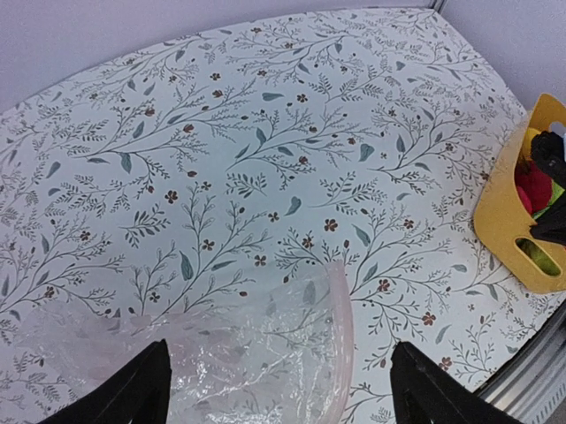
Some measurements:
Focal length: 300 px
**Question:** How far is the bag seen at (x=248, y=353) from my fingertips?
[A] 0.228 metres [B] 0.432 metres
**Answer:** [A]

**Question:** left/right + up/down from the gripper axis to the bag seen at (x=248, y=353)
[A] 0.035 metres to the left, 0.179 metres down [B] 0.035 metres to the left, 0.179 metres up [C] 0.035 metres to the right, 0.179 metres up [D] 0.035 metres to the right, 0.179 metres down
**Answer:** [A]

